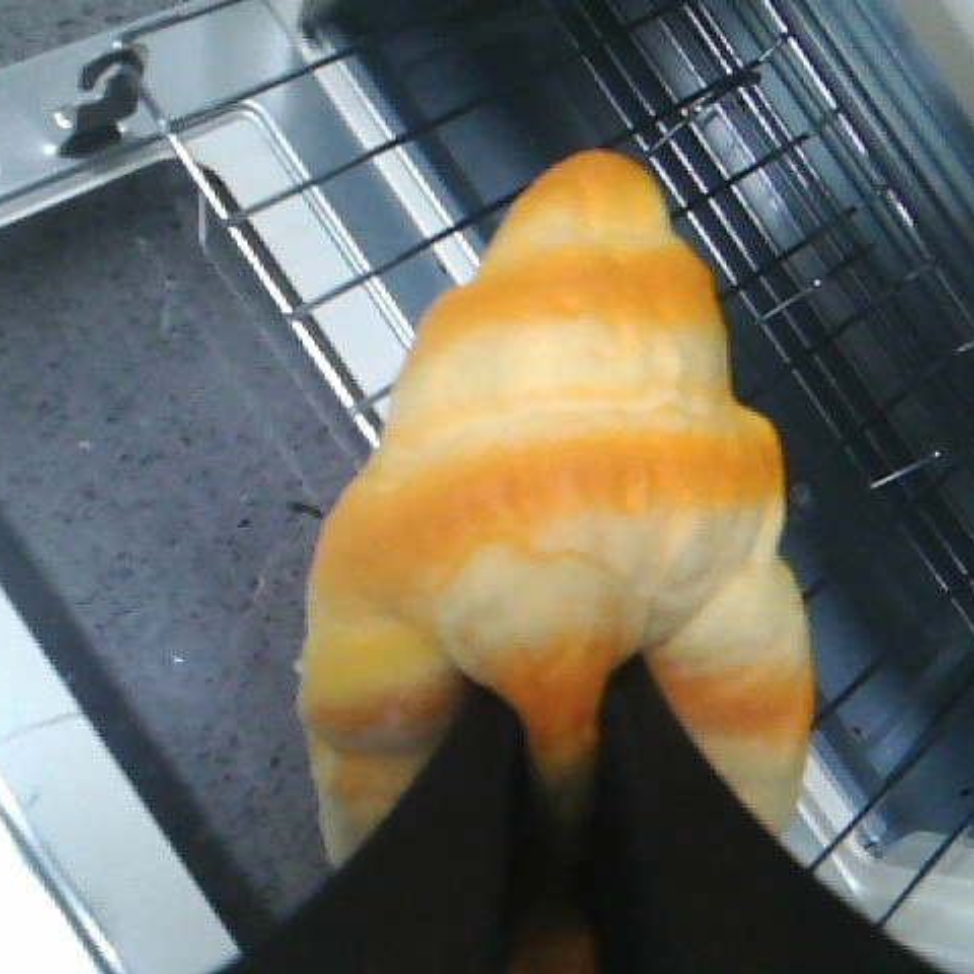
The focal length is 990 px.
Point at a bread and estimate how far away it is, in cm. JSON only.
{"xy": [565, 508], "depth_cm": 11.3}
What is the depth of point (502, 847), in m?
0.078
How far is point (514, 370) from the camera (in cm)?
12.4
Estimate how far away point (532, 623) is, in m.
0.108
